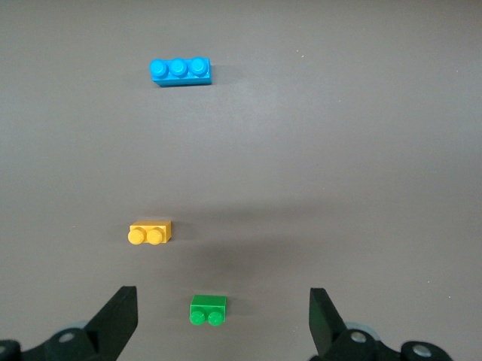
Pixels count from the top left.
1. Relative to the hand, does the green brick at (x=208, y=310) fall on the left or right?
left
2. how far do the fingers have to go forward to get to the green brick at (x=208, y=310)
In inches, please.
13.2
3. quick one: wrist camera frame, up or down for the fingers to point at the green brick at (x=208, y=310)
down
